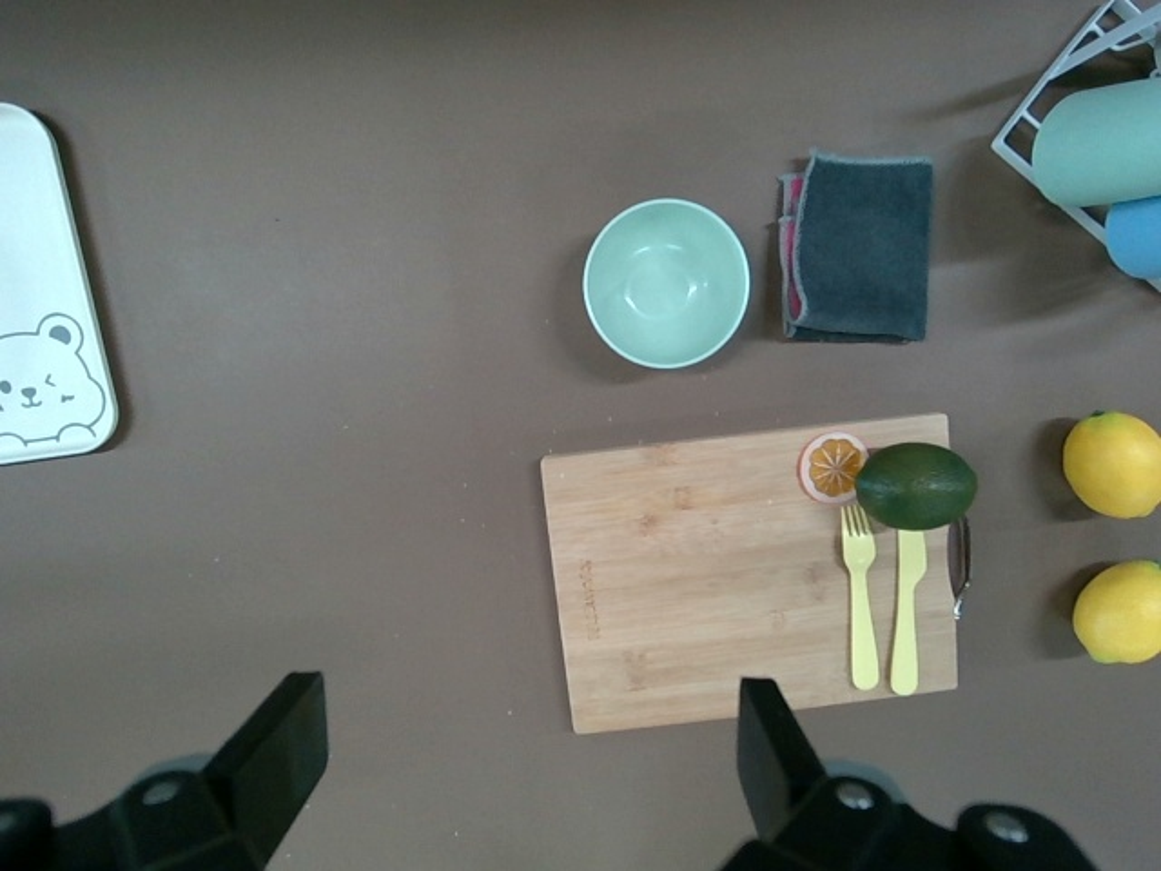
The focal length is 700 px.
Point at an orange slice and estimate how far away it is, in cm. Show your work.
Position in the image: (831, 458)
Endpoints: (819, 499), (842, 432)
Apparent size = √((842 - 819)² + (499 - 432)²) = 71 px
Physical size ≈ 5.6 cm
Distance from the camera = focal length · physical size / apparent size = 700 · 5.6 / 71 = 55.2 cm
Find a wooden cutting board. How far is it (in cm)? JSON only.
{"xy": [699, 570], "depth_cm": 57.2}
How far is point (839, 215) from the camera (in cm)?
53.4
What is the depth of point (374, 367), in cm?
56.2
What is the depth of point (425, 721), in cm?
60.2
